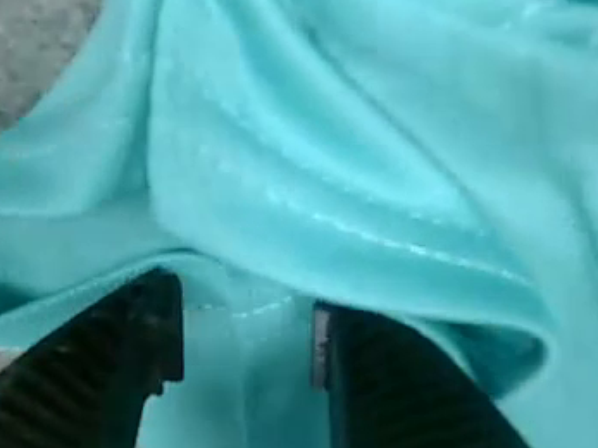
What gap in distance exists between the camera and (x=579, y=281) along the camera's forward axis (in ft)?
0.39

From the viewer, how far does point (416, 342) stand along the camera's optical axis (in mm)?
116

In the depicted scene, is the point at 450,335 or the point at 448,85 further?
the point at 450,335

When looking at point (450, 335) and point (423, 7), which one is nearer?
point (423, 7)

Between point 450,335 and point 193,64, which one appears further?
point 450,335

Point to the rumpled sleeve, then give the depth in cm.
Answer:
(33,252), 12.0 cm

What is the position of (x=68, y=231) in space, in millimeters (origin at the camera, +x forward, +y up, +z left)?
(118, -1, 35)

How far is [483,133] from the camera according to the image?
0.353 ft

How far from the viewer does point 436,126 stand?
4.23 inches

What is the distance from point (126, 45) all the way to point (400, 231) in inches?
1.85

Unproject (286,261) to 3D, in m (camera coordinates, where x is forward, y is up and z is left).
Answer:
(0.115, -0.005, 0.002)

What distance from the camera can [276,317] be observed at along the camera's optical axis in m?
0.12

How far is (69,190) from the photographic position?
0.361 ft

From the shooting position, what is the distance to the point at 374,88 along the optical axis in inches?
4.12

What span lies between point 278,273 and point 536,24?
1.91 inches

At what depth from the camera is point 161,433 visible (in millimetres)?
137

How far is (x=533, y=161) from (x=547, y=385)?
0.04 m
